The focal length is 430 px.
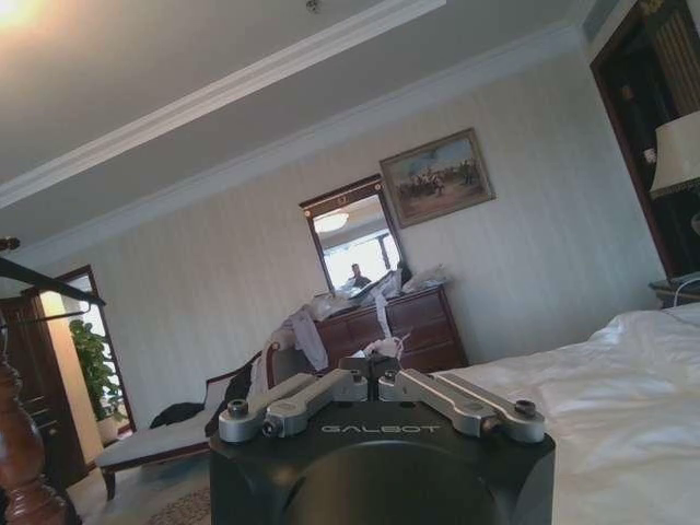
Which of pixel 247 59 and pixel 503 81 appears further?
pixel 503 81

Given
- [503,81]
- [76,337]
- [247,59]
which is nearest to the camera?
[247,59]

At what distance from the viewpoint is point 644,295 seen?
318.6cm

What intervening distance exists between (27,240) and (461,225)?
413.3cm

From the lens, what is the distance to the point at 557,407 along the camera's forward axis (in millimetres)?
1041

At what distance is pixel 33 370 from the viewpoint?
4.293 m

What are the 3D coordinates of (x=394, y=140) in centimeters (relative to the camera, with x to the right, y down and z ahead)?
(41.1, -105.6, 361.4)

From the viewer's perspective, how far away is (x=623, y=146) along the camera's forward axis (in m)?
3.122

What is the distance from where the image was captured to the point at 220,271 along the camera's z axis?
13.139 ft

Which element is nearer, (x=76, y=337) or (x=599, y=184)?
(x=599, y=184)

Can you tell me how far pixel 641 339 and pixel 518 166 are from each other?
8.017 ft

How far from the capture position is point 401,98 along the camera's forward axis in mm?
3592

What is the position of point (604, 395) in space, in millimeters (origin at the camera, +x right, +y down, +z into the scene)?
(611, 307, 1004)

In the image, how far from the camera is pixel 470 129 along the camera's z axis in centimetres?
346.6

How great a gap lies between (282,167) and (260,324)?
1431 millimetres

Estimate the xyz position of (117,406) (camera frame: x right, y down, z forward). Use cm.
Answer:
(-288.6, 178.4, 537.8)

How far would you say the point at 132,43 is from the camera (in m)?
2.243

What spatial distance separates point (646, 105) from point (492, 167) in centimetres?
111.2

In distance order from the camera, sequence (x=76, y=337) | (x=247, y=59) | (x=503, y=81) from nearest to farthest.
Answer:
(x=247, y=59), (x=503, y=81), (x=76, y=337)

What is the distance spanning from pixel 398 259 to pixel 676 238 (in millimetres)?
1990

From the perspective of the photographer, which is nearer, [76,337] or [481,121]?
[481,121]

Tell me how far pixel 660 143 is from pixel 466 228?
5.089 feet

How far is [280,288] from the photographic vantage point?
3.867 metres
